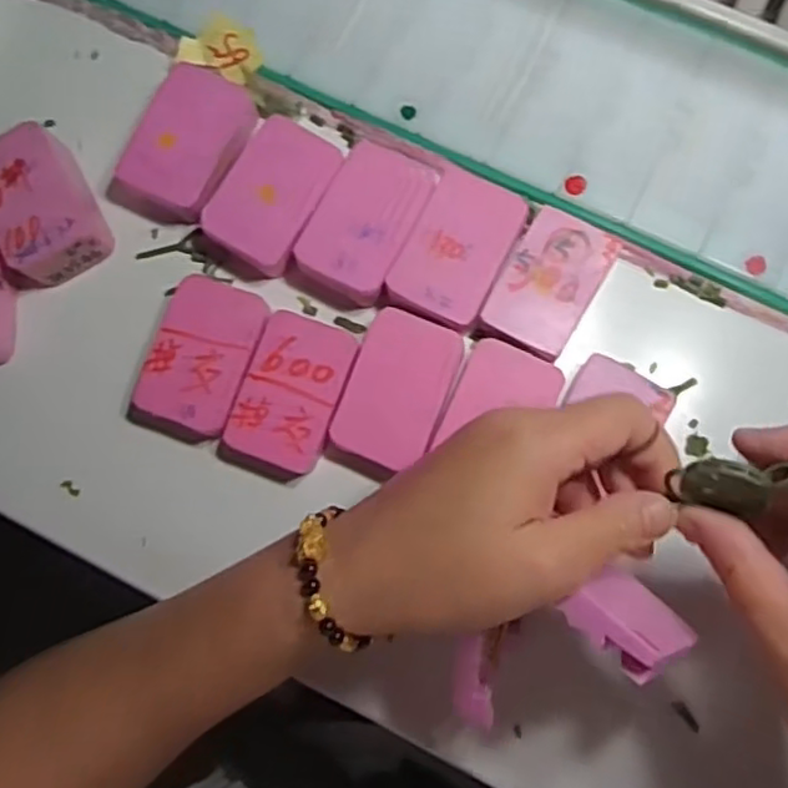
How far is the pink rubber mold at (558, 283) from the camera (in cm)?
37.6
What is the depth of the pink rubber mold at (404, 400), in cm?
37.8
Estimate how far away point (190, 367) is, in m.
0.373
